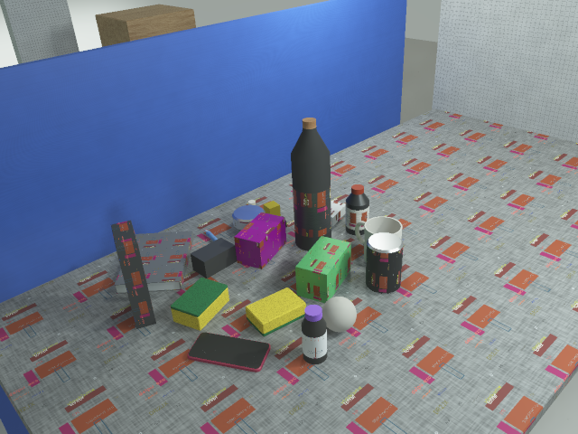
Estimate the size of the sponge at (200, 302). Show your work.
Actual size ≈ 11.3 cm
Opposite edges: (179, 323), (220, 283)
Size in the image = √((220 - 179)² + (323 - 283)²) = 57 px
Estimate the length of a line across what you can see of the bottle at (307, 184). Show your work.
Actual size ≈ 8.3 cm
Opposite edges: (293, 184), (330, 184)
Size in the image = 330 - 293 = 37 px
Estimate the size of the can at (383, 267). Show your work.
Actual size ≈ 12.5 cm
Opposite edges: (382, 293), (385, 233)
Size in the image = √((385 - 382)² + (293 - 233)²) = 60 px
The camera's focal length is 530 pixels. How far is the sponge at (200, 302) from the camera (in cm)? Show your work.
Distance from the camera = focal length · actual size / size in the image = 530 · 11.3 / 57 = 105.1 cm
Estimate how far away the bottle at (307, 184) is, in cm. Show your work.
Distance from the camera = focal length · actual size / size in the image = 530 · 8.3 / 37 = 118.9 cm
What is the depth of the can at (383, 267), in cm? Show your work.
Distance from the camera = focal length · actual size / size in the image = 530 · 12.5 / 60 = 110.4 cm
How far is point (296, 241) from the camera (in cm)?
127.5
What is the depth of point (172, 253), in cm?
123.7
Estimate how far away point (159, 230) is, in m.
1.586
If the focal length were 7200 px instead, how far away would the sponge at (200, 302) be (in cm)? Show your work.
Distance from the camera = focal length · actual size / size in the image = 7200 · 11.3 / 57 = 1427.4 cm
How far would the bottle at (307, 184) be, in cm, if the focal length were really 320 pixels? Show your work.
Distance from the camera = focal length · actual size / size in the image = 320 · 8.3 / 37 = 71.8 cm
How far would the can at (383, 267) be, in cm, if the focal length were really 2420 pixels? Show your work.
Distance from the camera = focal length · actual size / size in the image = 2420 · 12.5 / 60 = 504.2 cm
